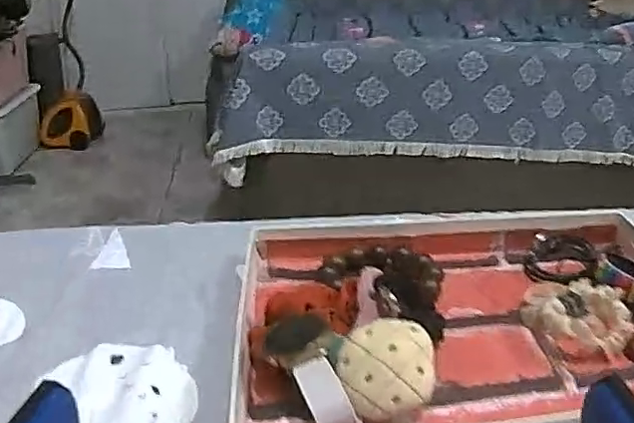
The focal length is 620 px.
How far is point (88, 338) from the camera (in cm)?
40.9
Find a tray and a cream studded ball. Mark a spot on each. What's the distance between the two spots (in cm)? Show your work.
Tray: pixel (510, 394), depth ≈ 35.8 cm
Cream studded ball: pixel (388, 358), depth ≈ 33.4 cm
Gap in the image plane ≈ 8.7 cm
Depth gap = 35.8 - 33.4 = 2.4 cm
Distance = √(gap in the image plane² + depth gap²) = √(8.7² + 2.4²) = 9.0 cm
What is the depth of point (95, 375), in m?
0.372
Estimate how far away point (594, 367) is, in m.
0.374
